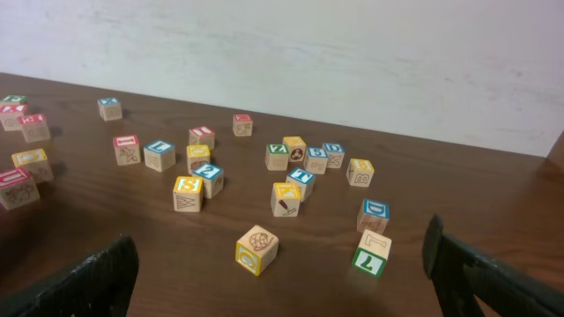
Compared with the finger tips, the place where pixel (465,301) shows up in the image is lower.
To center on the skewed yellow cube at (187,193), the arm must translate left.
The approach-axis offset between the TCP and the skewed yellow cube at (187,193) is 20.4cm.
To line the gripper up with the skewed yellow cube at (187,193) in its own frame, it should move 10.5cm to the left and 10.0cm down.
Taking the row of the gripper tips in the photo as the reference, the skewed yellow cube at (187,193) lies above it.
